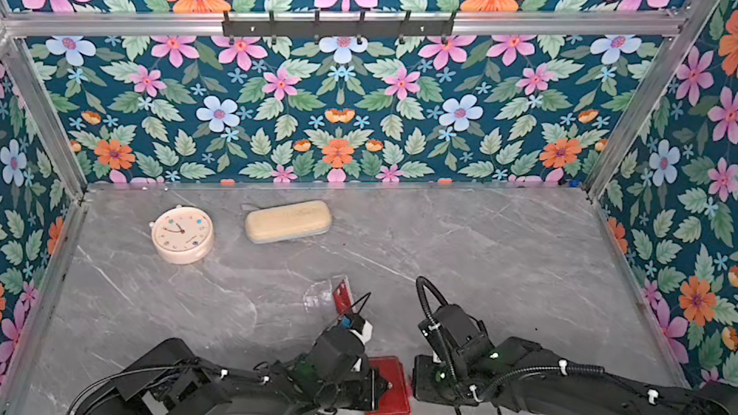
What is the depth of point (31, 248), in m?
1.106
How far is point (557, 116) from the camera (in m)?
1.126
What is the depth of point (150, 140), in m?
1.169
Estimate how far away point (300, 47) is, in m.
1.005
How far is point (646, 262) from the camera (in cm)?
109.6
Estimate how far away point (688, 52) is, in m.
0.970
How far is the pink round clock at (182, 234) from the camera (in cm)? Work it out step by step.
Opposite edges: (149, 234), (215, 234)
True size ≈ 13.8 cm
Apparent size = 215 - 149 = 66 px
Focal length ≈ 540 px
Distance from the camera = focal length · true size / apparent size = 540 · 13.8 / 66 = 112.9 cm
